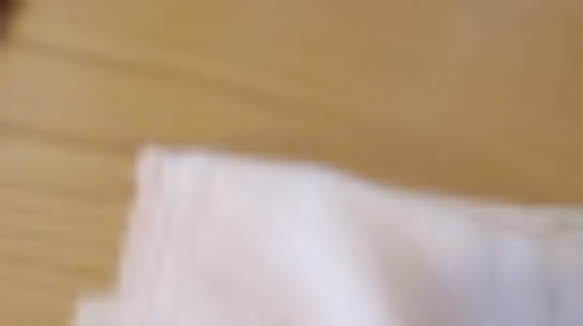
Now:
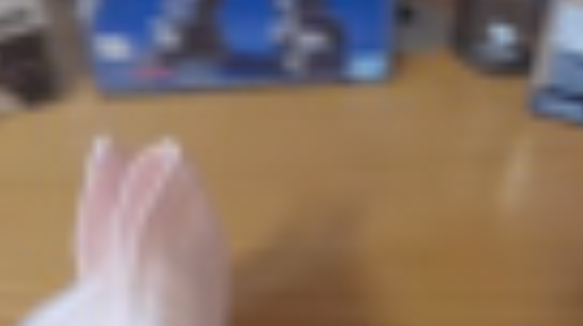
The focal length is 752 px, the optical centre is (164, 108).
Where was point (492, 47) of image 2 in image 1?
out of view
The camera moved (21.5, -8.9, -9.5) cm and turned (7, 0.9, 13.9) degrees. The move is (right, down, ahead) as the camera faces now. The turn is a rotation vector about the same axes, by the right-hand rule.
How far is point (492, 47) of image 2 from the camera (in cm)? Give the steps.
Same point in image 1: out of view, so can't triangulate
Estimated depth ≈ 46.3 cm
